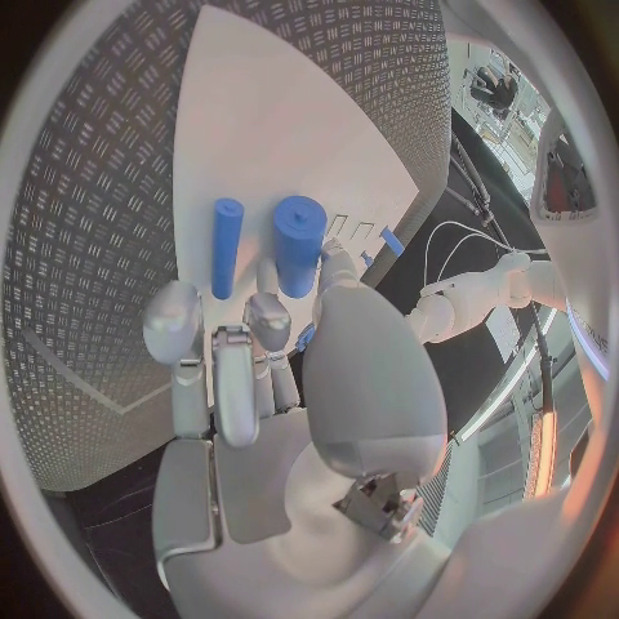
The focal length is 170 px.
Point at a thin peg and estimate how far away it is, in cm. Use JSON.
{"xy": [225, 246], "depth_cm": 8.0}
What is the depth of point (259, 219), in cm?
10.3
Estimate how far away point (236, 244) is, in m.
0.084
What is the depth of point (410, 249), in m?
0.683
